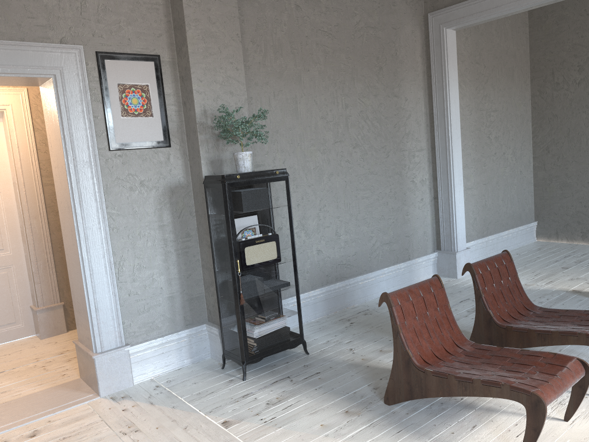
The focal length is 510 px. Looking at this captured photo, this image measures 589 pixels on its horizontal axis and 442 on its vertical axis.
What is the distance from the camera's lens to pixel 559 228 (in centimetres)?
726

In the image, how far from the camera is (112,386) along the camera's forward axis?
361 cm

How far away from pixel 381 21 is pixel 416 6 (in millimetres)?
629

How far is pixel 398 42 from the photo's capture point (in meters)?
5.44

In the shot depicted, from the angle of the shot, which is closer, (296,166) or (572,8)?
(296,166)

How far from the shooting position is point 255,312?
3.67m

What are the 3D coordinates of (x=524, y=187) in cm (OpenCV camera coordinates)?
(299, -48, 731)

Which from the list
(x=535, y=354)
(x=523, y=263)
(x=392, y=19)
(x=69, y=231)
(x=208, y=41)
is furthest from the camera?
(x=523, y=263)

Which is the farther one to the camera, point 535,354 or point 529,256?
point 529,256

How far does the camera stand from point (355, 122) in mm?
5086

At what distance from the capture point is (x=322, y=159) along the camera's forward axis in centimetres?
484

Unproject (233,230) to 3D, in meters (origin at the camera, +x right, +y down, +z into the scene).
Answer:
(-0.58, 0.07, 3.52)

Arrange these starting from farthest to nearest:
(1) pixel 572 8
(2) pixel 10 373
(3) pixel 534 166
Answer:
(3) pixel 534 166
(1) pixel 572 8
(2) pixel 10 373

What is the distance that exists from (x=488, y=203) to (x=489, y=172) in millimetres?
400

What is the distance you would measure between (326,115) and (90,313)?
268 centimetres

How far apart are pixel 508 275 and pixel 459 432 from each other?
1376 millimetres

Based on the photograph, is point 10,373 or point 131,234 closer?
point 131,234

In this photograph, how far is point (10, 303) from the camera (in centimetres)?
495

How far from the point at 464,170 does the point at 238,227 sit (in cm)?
372

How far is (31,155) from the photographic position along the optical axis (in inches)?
191

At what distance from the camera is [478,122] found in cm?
649

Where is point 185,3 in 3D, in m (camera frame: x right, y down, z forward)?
(-0.94, -1.57, 3.67)

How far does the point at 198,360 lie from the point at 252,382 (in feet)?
2.20
